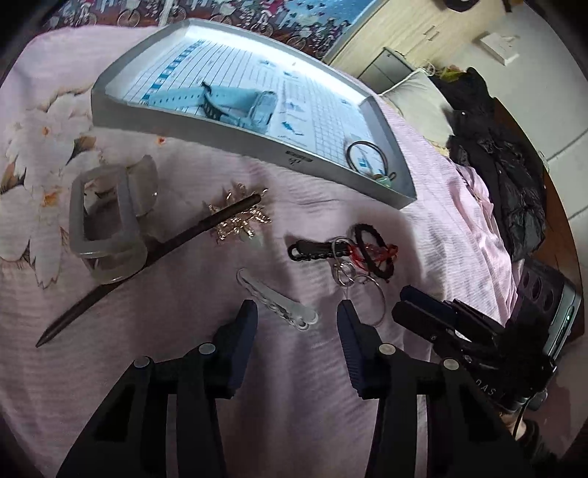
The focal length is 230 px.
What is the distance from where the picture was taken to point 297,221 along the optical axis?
169mm

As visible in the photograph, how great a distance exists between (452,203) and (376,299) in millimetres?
339

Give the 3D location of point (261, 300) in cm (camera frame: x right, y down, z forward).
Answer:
(-2.0, 3.2, 13.2)

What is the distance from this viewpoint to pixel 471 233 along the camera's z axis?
0.353 m

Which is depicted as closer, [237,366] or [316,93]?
[237,366]

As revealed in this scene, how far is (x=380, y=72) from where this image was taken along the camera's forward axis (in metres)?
0.861

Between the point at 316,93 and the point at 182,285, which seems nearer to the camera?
the point at 182,285

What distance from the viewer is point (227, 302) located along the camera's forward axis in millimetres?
120

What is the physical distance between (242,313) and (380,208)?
190 mm

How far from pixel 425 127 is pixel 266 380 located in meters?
0.880

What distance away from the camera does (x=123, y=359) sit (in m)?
0.075

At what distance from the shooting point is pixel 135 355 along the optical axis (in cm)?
8.1

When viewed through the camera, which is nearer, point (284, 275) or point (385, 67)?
point (284, 275)

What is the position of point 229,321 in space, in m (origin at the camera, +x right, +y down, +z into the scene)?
(-0.037, 0.040, 0.116)

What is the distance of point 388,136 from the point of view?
29.4 centimetres

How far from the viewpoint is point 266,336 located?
0.398 ft

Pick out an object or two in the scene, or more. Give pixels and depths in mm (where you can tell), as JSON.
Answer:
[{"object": "black braided clip", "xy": [315, 252], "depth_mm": 166}, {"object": "small clear hair clip", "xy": [279, 299]}, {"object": "dark hair stick", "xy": [150, 259], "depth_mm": 102}]

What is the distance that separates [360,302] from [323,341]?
50 millimetres
